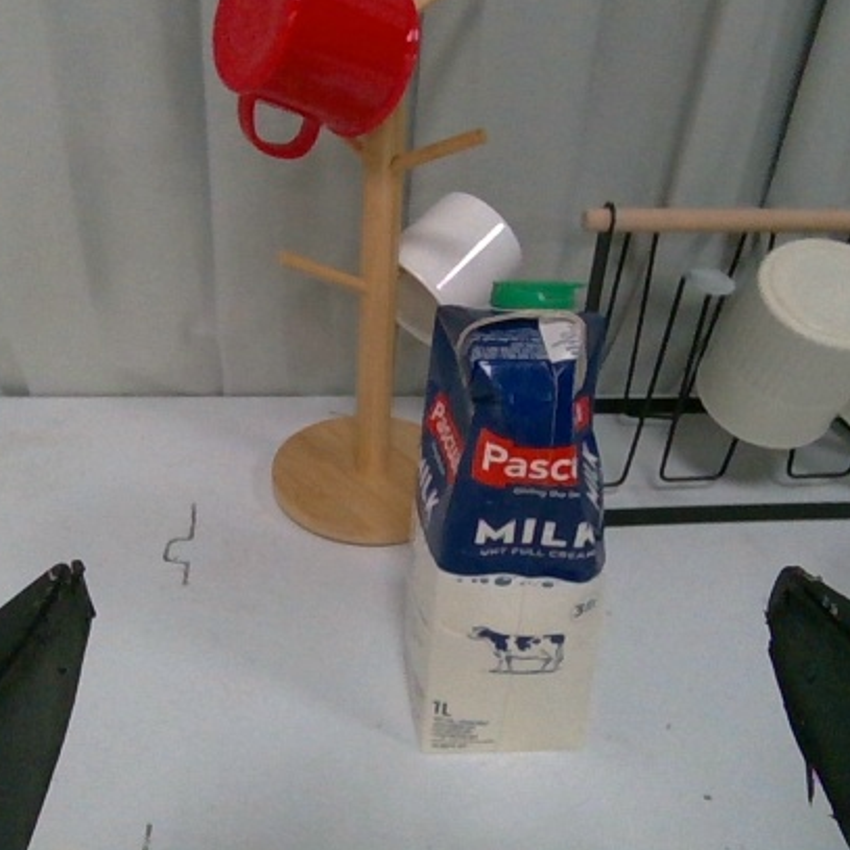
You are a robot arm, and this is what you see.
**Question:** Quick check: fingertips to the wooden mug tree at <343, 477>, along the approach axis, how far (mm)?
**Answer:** 348mm.

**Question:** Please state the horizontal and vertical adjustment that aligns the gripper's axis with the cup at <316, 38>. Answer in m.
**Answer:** 0.016m left and 0.026m up.

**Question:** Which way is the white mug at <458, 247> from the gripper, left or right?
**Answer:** Right.

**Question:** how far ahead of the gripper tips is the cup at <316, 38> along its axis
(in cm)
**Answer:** 29.0cm.

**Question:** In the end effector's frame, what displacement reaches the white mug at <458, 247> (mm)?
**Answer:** 60mm right, 91mm down and 365mm forward.

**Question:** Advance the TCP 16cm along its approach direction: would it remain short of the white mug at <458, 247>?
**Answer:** Yep.

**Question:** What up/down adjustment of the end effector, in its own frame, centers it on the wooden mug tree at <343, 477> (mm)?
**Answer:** 234mm down.

